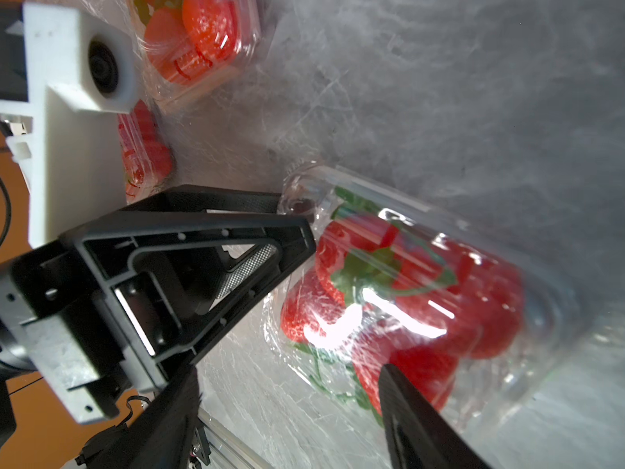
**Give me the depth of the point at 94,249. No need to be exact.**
9 cm

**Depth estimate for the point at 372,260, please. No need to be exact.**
11 cm

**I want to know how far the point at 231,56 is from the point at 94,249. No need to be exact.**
10 cm

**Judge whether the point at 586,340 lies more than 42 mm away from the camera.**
yes

